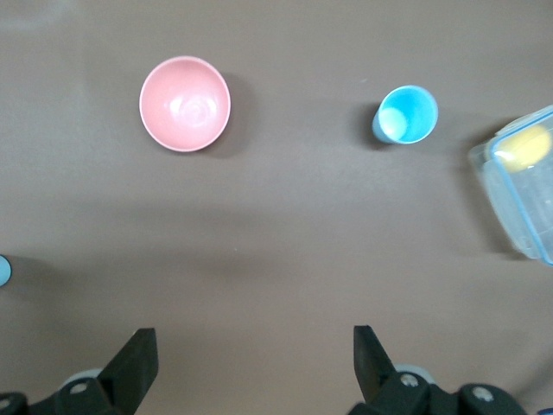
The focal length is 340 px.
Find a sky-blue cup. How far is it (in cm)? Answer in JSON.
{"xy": [406, 117], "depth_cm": 51.0}
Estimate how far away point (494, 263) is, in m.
0.533
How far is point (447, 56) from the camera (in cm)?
51.2
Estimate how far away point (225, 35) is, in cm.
52.3
